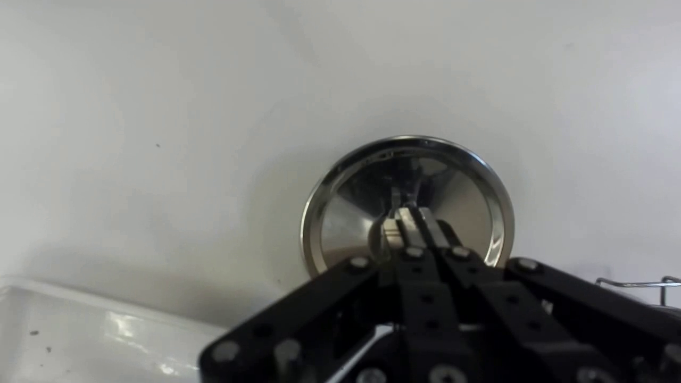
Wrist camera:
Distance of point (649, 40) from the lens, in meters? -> 0.202 m
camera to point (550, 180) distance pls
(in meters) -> 0.213 m
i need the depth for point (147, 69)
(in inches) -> 8.5 in
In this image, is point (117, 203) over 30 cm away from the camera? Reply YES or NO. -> NO
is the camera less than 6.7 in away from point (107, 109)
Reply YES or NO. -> NO
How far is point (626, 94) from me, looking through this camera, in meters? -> 0.206 m
